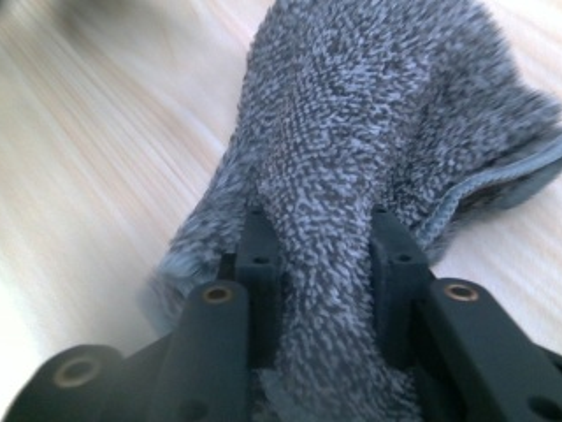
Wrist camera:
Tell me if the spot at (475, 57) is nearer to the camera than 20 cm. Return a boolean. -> true
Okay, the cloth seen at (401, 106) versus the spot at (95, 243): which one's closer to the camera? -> The cloth seen at (401, 106) sits closer.
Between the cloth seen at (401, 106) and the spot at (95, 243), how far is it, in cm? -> About 10.6 cm apart.
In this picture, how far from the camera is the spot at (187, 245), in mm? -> 94 mm or so.
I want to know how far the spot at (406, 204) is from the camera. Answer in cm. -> Somewhere near 9.7 cm.
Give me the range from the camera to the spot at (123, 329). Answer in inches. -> The depth is 4.7 in.
